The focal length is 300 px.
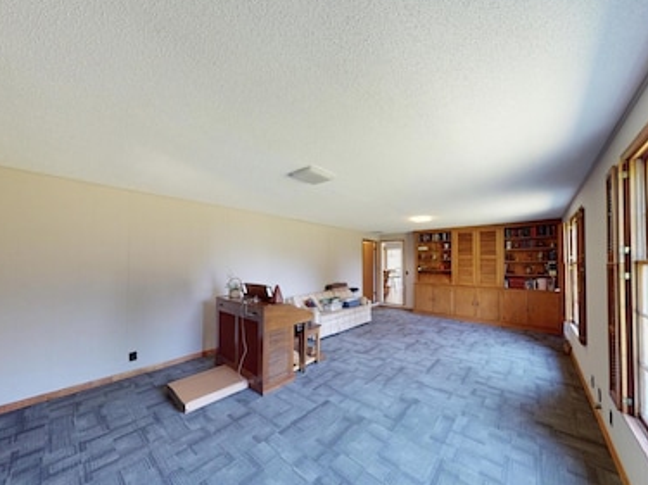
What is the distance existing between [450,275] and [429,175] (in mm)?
4352

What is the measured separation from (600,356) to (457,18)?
295 cm

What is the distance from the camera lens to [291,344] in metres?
3.58

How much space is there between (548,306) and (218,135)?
6.11 metres

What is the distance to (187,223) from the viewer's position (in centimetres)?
443

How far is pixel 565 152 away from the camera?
227 cm

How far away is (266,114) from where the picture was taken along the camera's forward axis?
1970 millimetres

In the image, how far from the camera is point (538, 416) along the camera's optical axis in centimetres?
235

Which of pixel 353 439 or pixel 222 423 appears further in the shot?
pixel 222 423

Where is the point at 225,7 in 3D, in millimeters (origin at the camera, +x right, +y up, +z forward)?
(-336, 879, 1241)

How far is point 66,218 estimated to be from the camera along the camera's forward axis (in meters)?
3.63

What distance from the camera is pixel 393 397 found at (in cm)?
289

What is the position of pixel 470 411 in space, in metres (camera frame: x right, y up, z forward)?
(1.43, -1.60, 2.52)

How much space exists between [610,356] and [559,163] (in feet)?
5.59

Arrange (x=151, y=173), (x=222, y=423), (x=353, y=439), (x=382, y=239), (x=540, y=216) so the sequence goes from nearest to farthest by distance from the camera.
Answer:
(x=353, y=439)
(x=222, y=423)
(x=151, y=173)
(x=540, y=216)
(x=382, y=239)

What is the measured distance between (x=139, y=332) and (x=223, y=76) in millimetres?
3489

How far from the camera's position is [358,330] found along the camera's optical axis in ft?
18.3

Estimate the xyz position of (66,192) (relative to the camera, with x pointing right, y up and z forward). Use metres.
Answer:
(-2.62, 0.50, 3.64)

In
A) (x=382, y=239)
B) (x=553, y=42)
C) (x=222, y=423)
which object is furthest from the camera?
(x=382, y=239)

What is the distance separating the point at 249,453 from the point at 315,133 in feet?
7.91

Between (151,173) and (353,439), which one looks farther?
(151,173)

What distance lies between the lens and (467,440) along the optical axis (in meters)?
2.13

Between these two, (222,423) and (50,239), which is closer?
(222,423)
